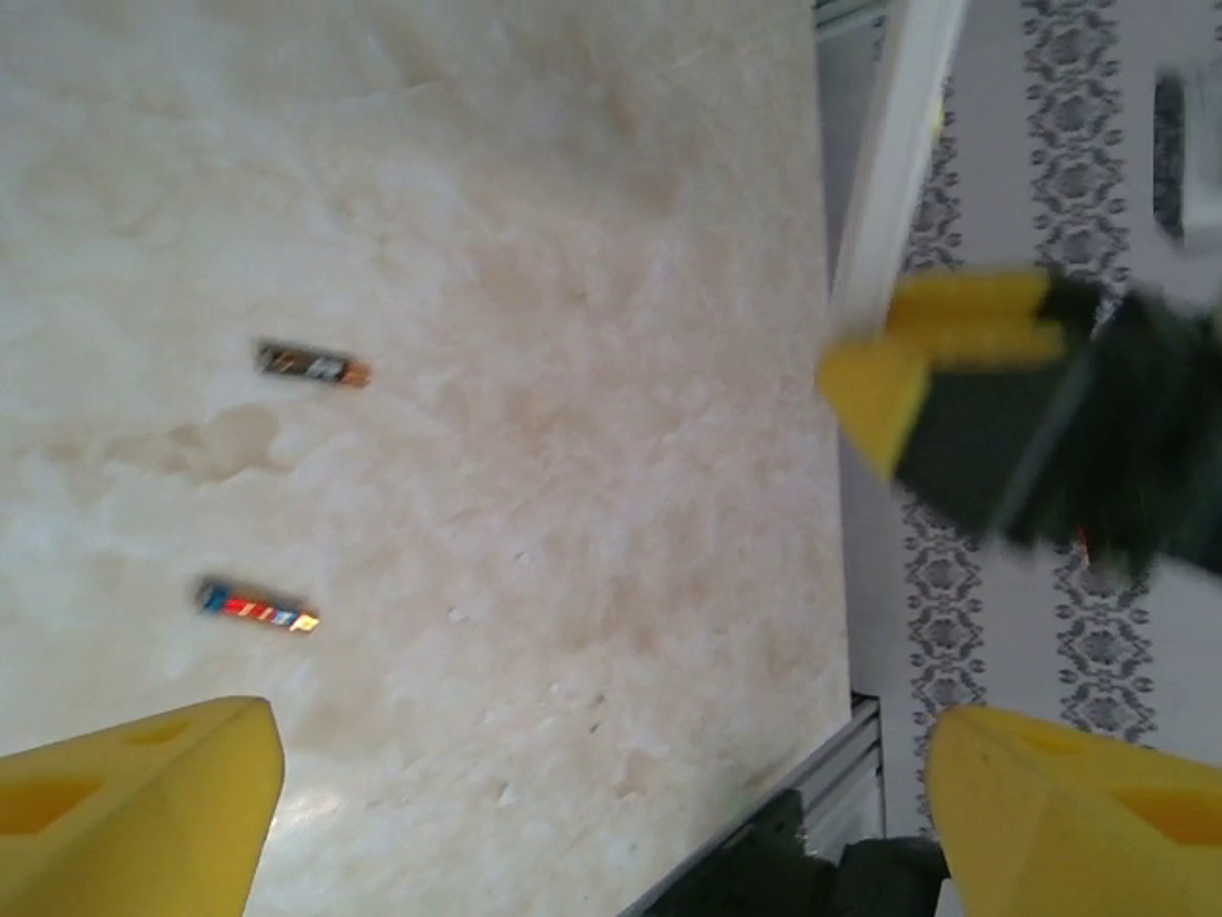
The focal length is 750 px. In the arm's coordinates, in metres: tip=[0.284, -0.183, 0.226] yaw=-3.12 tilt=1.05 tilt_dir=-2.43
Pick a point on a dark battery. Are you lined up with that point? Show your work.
Dark battery: pixel (277, 358)
Spot straight below the gripper: (31, 629)
Gap right in the picture ≈ 0.068 m
Gap up in the picture ≈ 0.098 m
Picture right, in the arm's axes = (cos(yaw), sin(yaw)) = (cos(-3.12), sin(-3.12)) = (-1.000, -0.022)
Picture up, in the arm's axes = (-sin(yaw), cos(yaw)) = (0.022, -1.000)
Move = gap right × picture right + gap up × picture up = 0.068 × (-1.000, -0.022) + 0.098 × (0.022, -1.000) = (-0.066, -0.099) m
Goal = tip + move = (0.284, -0.183) + (-0.066, -0.099) = (0.218, -0.282) m
Distance to move = √((-0.066)² + (-0.099)²) = 0.119 m
Lined up (within 0.02 m)? 0.119 ≥ 0.02, so no
